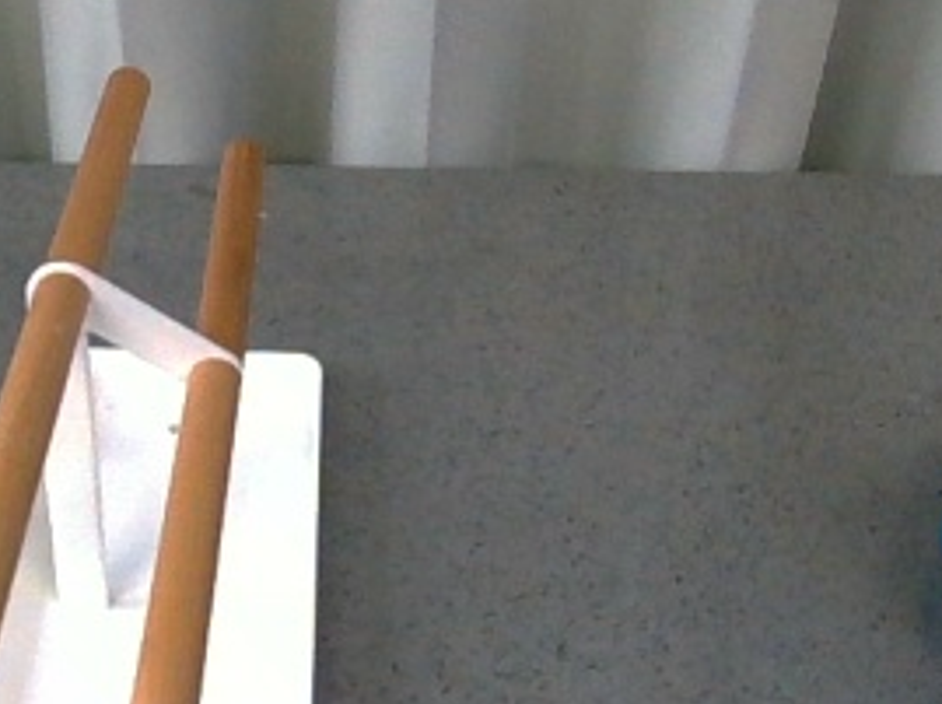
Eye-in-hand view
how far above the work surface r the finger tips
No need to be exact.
28 centimetres
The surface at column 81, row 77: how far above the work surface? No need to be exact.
5 centimetres
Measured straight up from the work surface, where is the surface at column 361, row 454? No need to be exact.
0 centimetres
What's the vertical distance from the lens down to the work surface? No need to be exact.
36 centimetres
